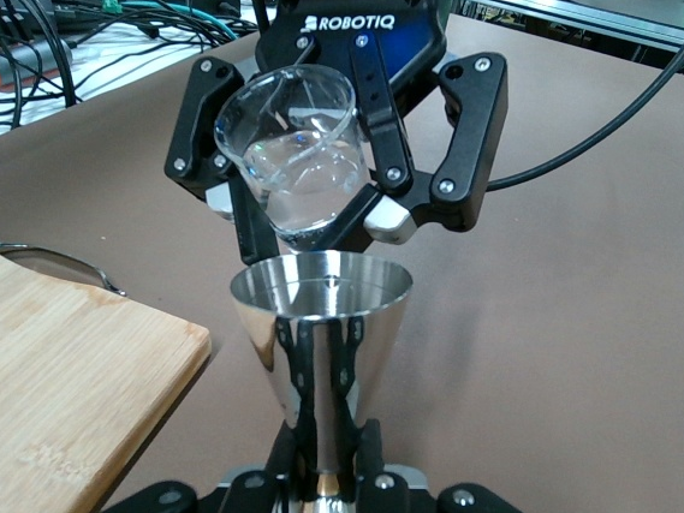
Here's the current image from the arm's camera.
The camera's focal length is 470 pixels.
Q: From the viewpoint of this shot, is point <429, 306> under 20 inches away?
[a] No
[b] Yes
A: [b]
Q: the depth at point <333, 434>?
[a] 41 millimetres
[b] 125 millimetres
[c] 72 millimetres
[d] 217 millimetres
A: [b]
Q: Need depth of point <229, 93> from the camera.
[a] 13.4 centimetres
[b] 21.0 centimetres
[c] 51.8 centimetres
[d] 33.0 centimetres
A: [b]
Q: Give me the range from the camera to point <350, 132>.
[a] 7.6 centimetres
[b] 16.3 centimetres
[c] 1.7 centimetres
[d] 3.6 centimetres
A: [b]
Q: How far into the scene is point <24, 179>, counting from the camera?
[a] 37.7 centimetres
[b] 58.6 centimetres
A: [a]
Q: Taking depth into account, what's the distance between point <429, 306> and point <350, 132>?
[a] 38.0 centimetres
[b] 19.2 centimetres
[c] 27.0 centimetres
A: [b]
